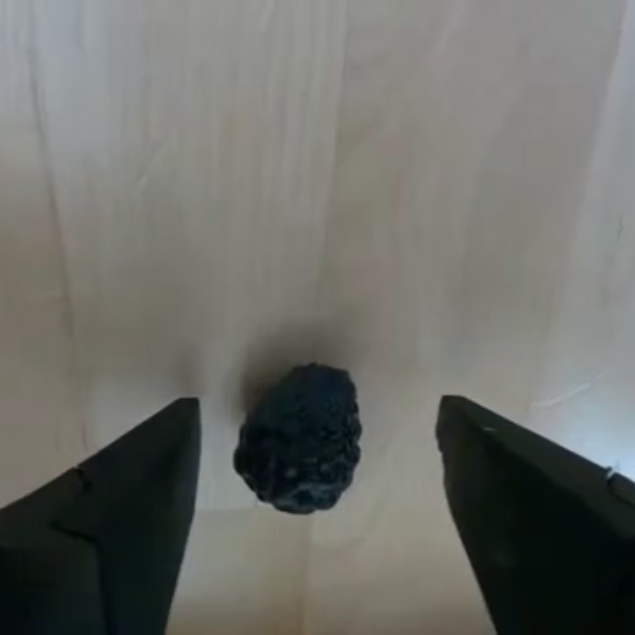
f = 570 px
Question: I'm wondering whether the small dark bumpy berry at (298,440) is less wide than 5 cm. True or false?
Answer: true

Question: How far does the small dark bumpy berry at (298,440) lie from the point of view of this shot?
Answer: about 9.8 cm

